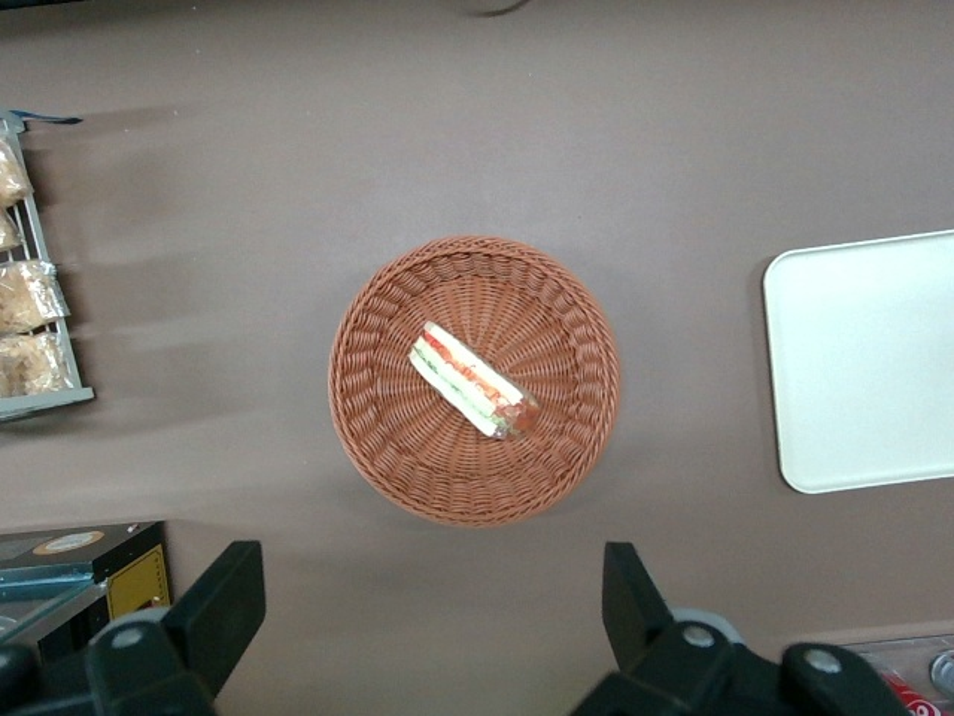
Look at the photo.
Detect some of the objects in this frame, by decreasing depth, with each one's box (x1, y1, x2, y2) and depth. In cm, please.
- gray wire rack: [0, 109, 94, 422]; 62.3 cm
- white tray: [763, 231, 954, 494]; 62.3 cm
- brown wicker basket: [329, 236, 620, 527]; 61.7 cm
- plastic wrapped bread: [0, 209, 22, 251]; 61.0 cm
- plastic wrapped bread: [0, 333, 76, 397]; 60.6 cm
- plastic wrapped bread: [0, 260, 69, 334]; 60.0 cm
- black yellow box: [0, 522, 170, 662]; 53.3 cm
- plastic wrapped bread: [408, 322, 540, 439]; 51.3 cm

